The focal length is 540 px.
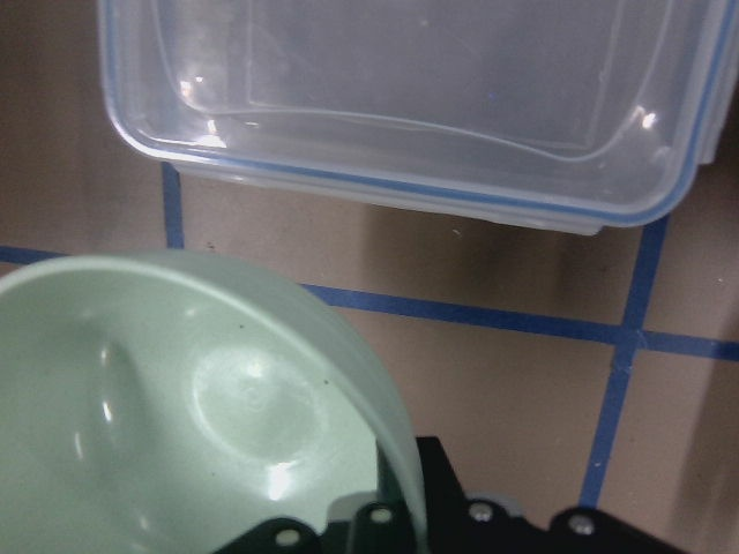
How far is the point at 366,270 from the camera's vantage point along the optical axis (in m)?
0.276

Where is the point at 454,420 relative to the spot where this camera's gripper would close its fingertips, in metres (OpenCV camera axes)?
(0.033, 0.020, 0.131)

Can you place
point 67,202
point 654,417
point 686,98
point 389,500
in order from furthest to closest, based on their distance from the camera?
point 67,202
point 654,417
point 686,98
point 389,500

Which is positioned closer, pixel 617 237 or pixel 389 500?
pixel 389 500

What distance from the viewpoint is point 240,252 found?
0.939 ft

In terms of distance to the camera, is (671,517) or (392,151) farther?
(671,517)

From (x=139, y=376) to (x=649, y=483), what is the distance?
25.9 cm

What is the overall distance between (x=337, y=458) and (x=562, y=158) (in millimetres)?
164

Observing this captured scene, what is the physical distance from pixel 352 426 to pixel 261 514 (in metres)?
0.049

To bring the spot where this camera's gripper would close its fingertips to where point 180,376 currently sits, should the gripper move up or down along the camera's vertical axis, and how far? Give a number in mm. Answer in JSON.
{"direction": "up", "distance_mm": 23}

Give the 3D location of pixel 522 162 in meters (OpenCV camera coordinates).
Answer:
(0.069, -0.053, 0.247)

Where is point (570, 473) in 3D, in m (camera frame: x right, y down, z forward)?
(0.107, 0.106, 0.289)

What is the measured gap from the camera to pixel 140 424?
0.185 m

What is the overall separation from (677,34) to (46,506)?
0.291 meters

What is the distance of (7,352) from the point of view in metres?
0.149

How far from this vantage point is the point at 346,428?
0.177 m

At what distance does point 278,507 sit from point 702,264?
0.213m

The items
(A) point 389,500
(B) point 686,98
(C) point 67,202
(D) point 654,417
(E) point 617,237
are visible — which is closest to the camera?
(A) point 389,500

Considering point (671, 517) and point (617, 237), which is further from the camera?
point (671, 517)

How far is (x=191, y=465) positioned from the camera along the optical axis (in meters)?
0.191

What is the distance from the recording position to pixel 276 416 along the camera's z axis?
0.190 meters

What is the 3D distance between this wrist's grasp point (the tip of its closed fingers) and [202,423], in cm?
8.0

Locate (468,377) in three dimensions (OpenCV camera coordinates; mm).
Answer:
(51, 53, 283)

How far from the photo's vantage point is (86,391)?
17.4 cm

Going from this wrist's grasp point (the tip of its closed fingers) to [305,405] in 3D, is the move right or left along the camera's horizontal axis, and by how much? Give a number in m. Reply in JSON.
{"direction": "left", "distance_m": 0.035}

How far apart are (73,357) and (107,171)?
151 mm

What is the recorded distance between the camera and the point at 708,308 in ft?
0.828
